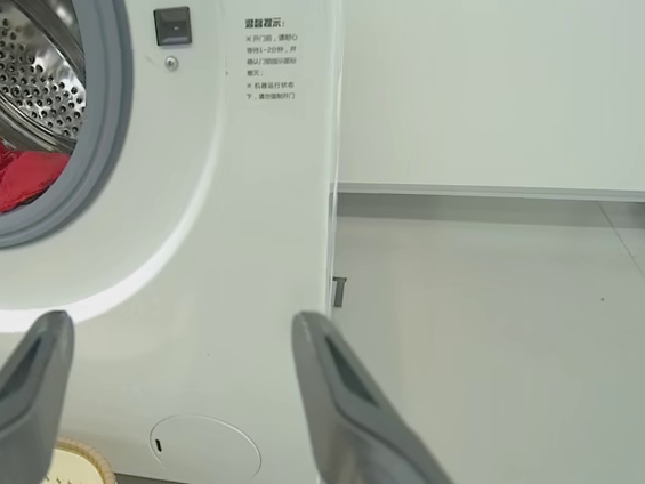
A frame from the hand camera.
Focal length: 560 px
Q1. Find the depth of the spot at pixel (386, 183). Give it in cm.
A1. 103.7

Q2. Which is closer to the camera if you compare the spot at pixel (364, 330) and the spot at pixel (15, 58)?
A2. spot at pixel (15, 58)

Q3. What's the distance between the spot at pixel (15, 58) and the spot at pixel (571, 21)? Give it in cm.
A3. 74.6

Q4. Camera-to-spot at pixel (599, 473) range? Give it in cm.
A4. 63.7

